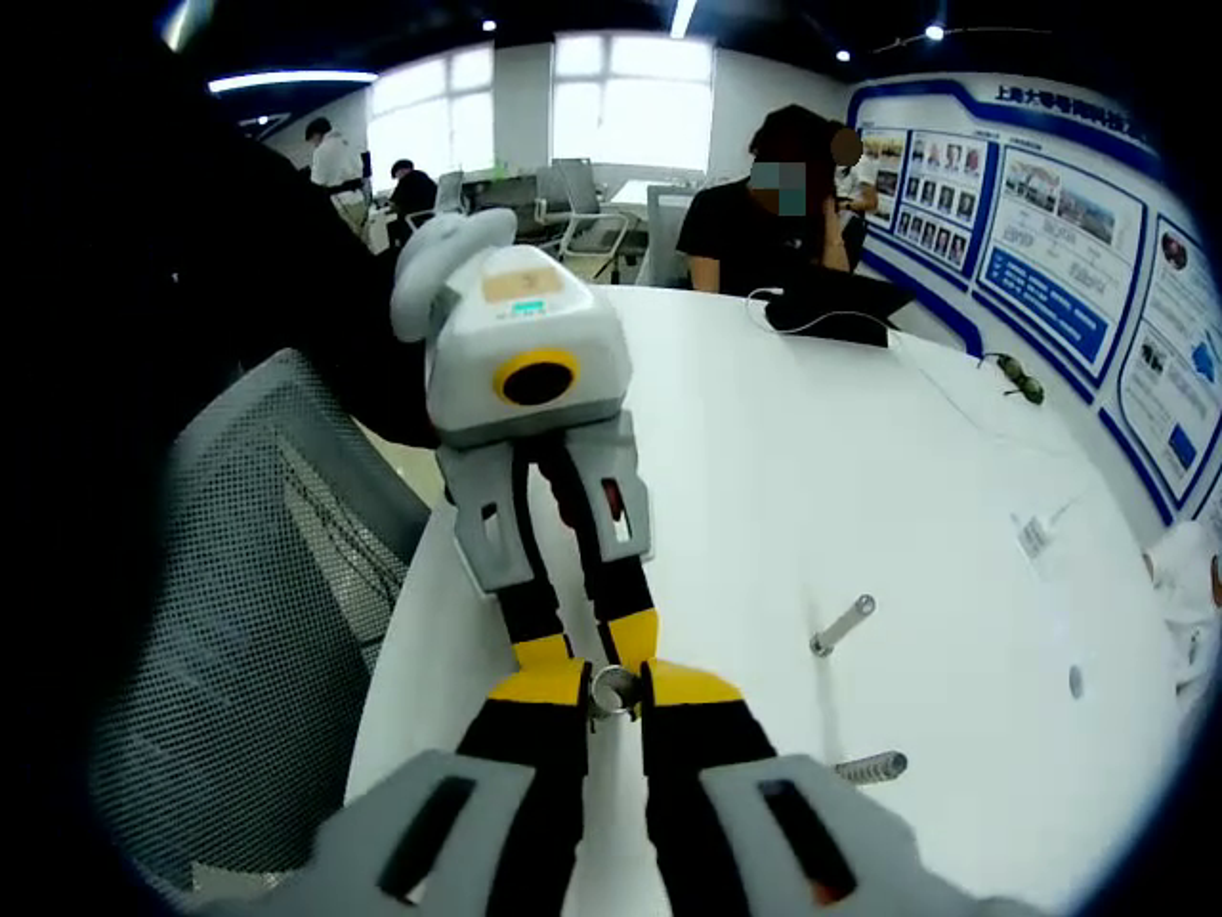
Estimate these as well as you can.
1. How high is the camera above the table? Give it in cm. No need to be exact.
22 centimeters
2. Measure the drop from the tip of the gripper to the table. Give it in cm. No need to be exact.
9 centimeters
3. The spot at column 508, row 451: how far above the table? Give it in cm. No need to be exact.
12 centimeters
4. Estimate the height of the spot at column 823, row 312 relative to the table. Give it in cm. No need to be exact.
4 centimeters
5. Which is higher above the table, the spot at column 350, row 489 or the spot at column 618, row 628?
the spot at column 618, row 628
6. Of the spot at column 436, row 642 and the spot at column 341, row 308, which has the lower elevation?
the spot at column 436, row 642
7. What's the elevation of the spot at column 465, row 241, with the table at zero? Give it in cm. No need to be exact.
20 centimeters
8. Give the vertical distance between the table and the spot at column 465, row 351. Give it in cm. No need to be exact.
17 centimeters
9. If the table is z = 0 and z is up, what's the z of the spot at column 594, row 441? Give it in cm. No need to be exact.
11 centimeters
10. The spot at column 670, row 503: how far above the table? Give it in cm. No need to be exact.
0 centimeters
